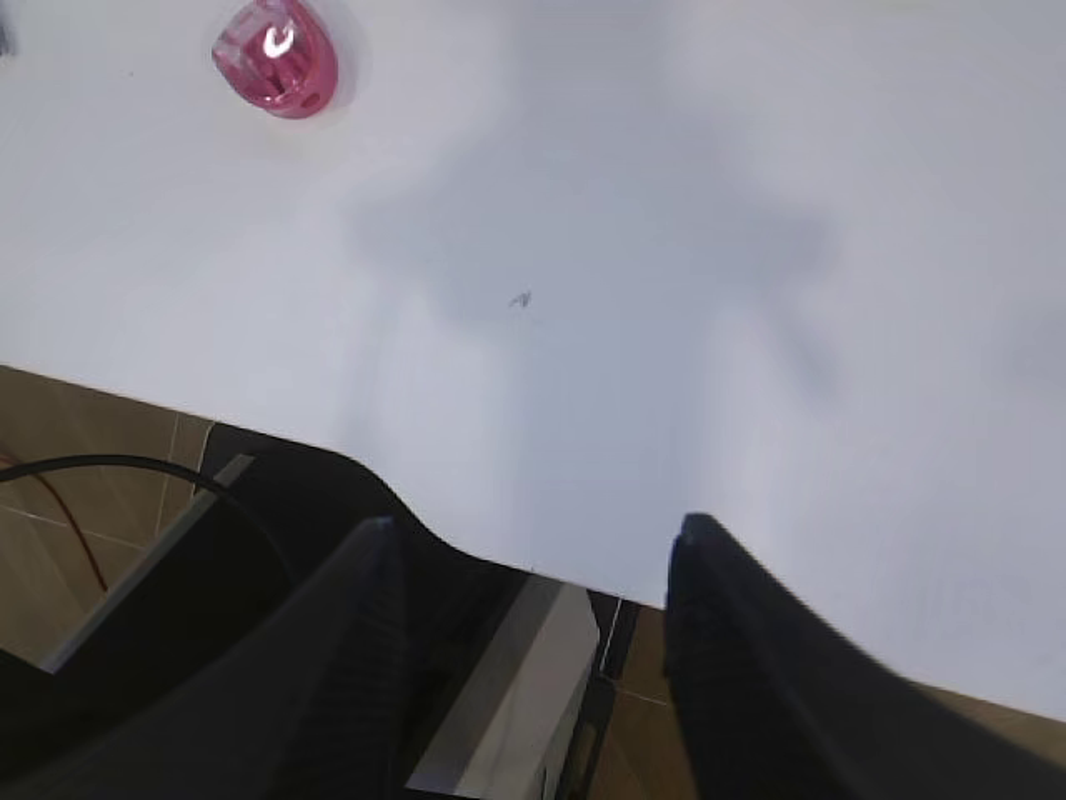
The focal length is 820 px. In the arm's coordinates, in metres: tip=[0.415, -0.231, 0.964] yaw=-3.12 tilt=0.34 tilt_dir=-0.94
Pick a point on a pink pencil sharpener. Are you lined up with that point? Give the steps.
Pink pencil sharpener: pixel (275, 57)
Where the gripper would land: (614, 365)
Offset right in the picture ≈ -0.119 m
Offset up in the picture ≈ 0.106 m
Picture right, in the arm's axes = (cos(yaw), sin(yaw)) = (cos(-3.12), sin(-3.12)) = (-1.000, -0.022)
Picture up, in the arm's axes = (-sin(yaw), cos(yaw)) = (0.022, -1.000)
Move = offset right × picture right + offset up × picture up = -0.119 × (-1.000, -0.022) + 0.106 × (0.022, -1.000) = (0.121, -0.103) m
Target = tip + move = (0.415, -0.231) + (0.121, -0.103) = (0.536, -0.334) m
Distance to move = √(0.121² + (-0.103)²) = 0.159 m
Lined up (within 0.02 m)? 0.159 ≥ 0.02, so no
